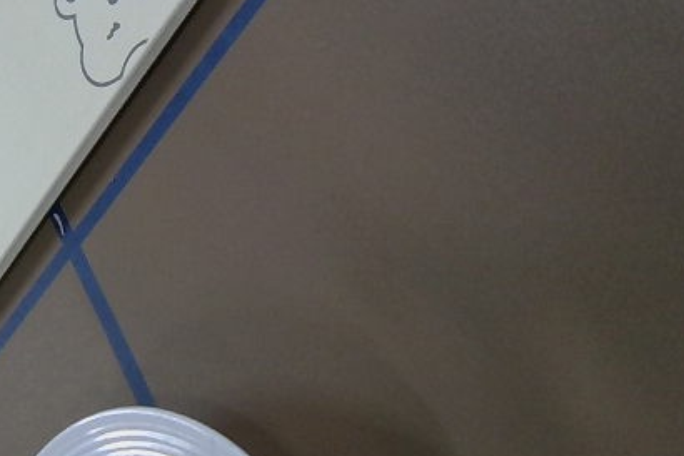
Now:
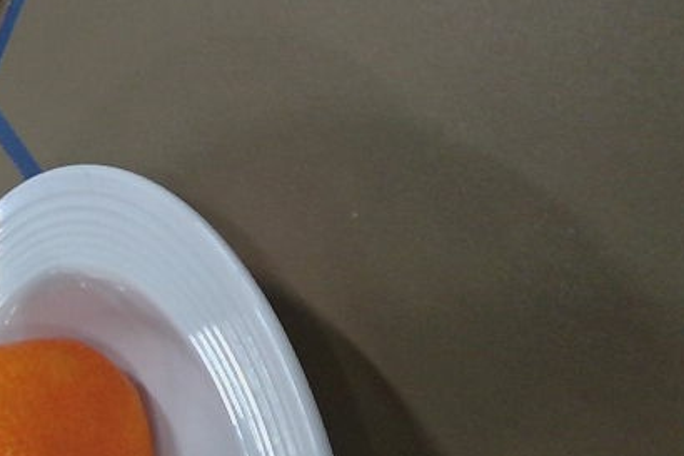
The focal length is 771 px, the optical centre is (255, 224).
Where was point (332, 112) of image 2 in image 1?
[385, 418]
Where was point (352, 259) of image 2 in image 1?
out of view
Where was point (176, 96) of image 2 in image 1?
[256, 338]
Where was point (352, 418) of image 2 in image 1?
out of view
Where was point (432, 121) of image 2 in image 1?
out of view
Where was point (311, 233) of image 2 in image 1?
out of view
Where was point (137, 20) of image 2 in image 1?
[231, 258]
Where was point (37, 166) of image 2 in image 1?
[122, 334]
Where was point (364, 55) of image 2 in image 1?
[417, 387]
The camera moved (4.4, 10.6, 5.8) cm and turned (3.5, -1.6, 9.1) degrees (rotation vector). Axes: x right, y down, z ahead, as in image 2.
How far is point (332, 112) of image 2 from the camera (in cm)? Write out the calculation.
In image 1: (385, 418)
Lens distortion: small
With the camera's turn undone = (385, 418) rotated by (-3.5, 1.6, -9.1) degrees = (443, 445)
Parallax in y = 445 - 112 = 333 px
Pixels from centre = 445 - 224 = 221 px
Depth = (focal length × move down - pixels from centre × move ahead) / parallax = (771 × 10.6 - 221 × 5.8) / 333 = (8172.6 - 1281.8) / 333 = 6890.8 / 333 = 20.7 cm
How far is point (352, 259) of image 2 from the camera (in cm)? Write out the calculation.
In image 1: out of view, so can't triangulate
Estimated depth ≈ 19.9 cm
